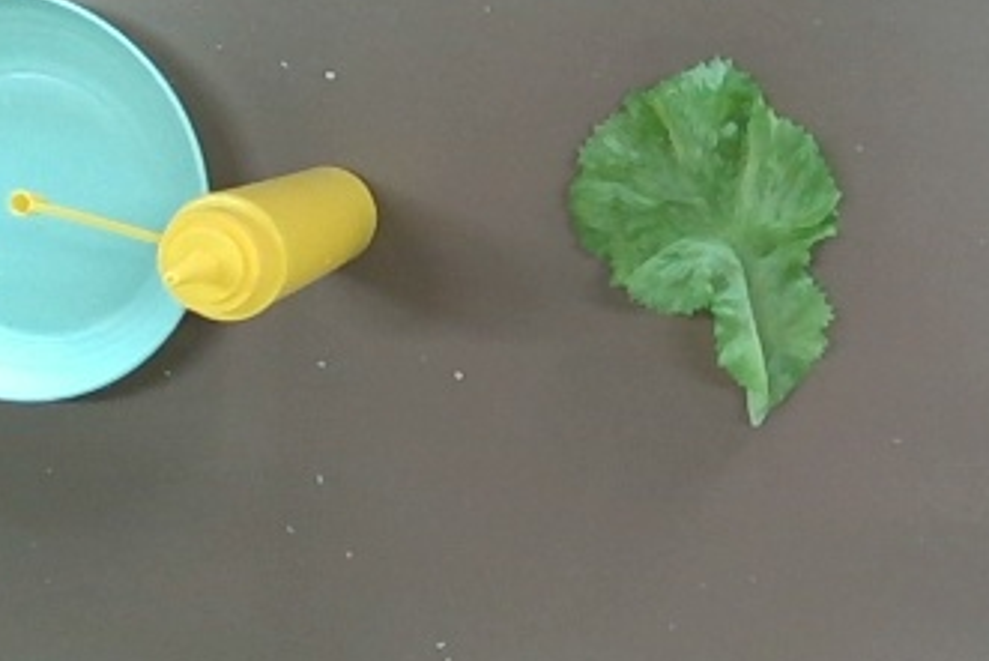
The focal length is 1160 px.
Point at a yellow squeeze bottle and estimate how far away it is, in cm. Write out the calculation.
Pixel: (246, 249)
Edge pixels: (242, 186), (294, 291)
Apparent size = √((294 − 242)² + (291 − 186)²) = 117 px
True size ≈ 4.4 cm
Distance = focal length × true size ÷ apparent size = 1160 × 4.4 ÷ 117 = 43.6 cm
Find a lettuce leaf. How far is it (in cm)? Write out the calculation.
Pixel: (703, 192)
Edge pixels: (616, 113), (828, 325)
Apparent size = √((828 − 616)² + (325 − 113)²) = 300 px
True size ≈ 14.3 cm
Distance = focal length × true size ÷ apparent size = 1160 × 14.3 ÷ 300 = 55.3 cm
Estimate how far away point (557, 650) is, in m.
0.600
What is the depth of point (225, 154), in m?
0.561
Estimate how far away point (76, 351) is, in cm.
57.0
